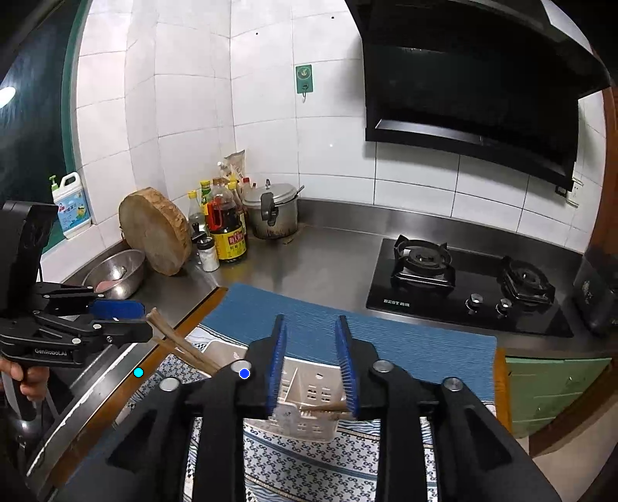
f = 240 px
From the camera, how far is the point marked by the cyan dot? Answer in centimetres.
Approximately 40.0 centimeters.
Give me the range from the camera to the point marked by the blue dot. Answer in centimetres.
Around 8.0 centimeters.
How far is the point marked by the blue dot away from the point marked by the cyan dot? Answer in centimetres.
They're about 52.8 centimeters apart.
